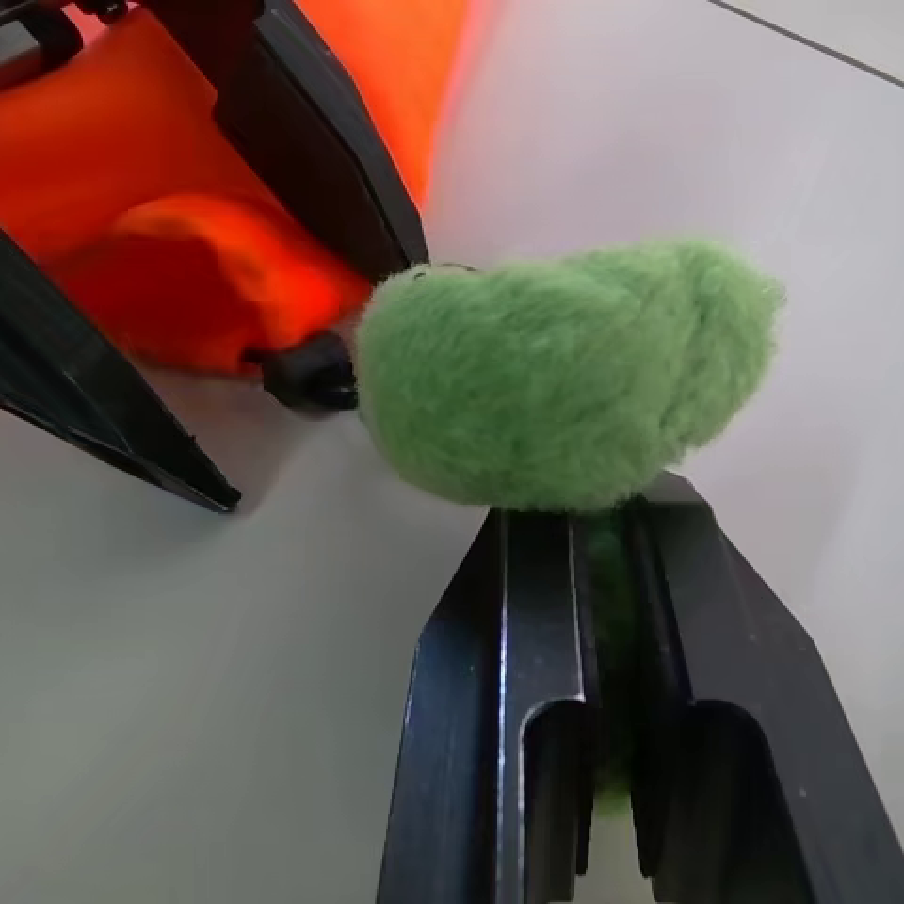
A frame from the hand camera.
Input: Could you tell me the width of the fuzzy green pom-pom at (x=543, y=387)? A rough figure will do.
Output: ~24 millimeters
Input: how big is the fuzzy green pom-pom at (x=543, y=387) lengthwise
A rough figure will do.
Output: ~41 millimeters
